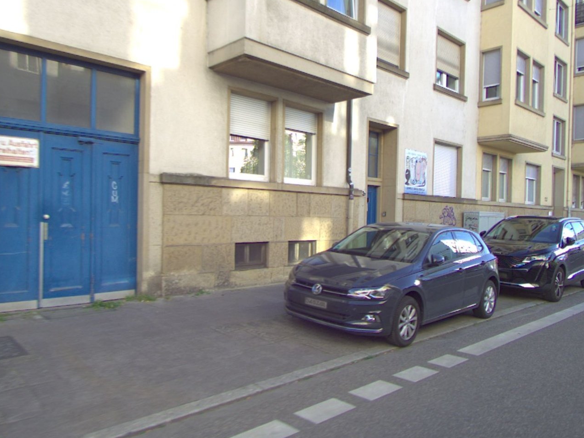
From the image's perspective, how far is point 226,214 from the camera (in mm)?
8443

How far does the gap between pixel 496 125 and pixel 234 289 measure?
1159cm

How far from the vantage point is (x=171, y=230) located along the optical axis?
7.64 m

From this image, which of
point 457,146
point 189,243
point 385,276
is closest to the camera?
point 385,276

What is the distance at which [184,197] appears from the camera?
780cm

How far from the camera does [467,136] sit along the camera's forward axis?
614 inches

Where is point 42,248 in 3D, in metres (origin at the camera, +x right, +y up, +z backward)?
(-3.65, -0.42, -6.37)

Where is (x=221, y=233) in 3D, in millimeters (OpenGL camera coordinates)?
(-1322, -258, -8402)

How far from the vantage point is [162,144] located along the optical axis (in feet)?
24.7

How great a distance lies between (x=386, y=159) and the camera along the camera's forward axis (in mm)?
12900

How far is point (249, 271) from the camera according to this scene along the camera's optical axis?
29.4 ft

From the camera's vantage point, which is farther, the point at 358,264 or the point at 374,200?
the point at 374,200

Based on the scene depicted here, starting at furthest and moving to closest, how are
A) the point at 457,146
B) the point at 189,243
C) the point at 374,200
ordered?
the point at 457,146 > the point at 374,200 > the point at 189,243

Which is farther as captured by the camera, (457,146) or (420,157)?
(457,146)

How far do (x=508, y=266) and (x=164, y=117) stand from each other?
6.30 meters

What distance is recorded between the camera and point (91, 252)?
22.6 feet

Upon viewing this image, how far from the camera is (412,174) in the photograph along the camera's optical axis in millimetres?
13185

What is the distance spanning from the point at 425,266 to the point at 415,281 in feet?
1.44

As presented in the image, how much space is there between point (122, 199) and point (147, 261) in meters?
1.07

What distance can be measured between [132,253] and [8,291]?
1915 millimetres

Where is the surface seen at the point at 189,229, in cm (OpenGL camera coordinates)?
(-181, -18, -790)

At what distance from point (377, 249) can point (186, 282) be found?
340 centimetres

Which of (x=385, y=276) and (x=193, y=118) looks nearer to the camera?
(x=385, y=276)
